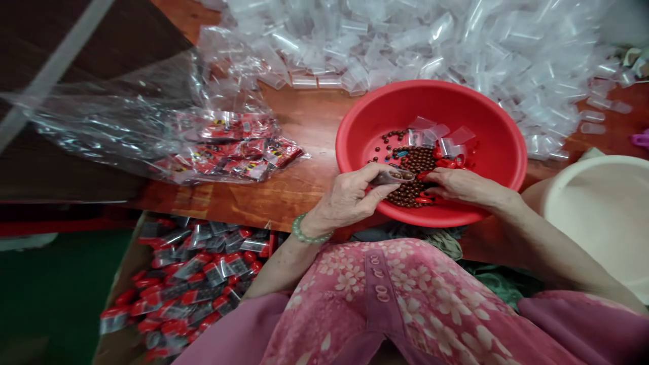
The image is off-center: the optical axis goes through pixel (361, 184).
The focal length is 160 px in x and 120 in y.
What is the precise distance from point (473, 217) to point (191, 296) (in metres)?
0.646

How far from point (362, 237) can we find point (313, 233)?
17.3 cm

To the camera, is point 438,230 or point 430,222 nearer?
point 430,222

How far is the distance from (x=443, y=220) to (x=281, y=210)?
0.304 metres

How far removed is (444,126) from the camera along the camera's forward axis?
36.4 cm

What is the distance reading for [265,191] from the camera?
13.43 inches

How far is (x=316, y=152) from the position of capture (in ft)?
1.189

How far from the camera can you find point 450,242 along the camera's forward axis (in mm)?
334

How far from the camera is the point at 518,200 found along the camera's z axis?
0.726ft

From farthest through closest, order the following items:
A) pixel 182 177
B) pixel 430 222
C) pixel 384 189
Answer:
pixel 182 177, pixel 430 222, pixel 384 189

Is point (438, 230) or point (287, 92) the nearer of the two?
point (438, 230)

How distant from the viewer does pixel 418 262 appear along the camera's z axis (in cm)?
21.9

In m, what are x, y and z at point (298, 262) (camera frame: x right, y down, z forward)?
(-0.085, 0.139, 0.219)

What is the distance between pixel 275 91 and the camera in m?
0.369

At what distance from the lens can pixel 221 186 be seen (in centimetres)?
33.6

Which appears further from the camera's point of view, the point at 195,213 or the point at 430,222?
the point at 195,213

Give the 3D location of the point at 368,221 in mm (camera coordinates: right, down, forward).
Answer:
(13, 108, 352)

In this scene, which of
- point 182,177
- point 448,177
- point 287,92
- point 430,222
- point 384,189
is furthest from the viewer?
point 287,92

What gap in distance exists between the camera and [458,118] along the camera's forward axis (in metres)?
0.336

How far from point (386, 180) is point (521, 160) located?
26.9 centimetres

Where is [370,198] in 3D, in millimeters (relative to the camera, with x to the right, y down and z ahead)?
(10, 21, 188)

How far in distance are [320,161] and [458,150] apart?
31.1 centimetres

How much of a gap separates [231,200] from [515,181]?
0.533m
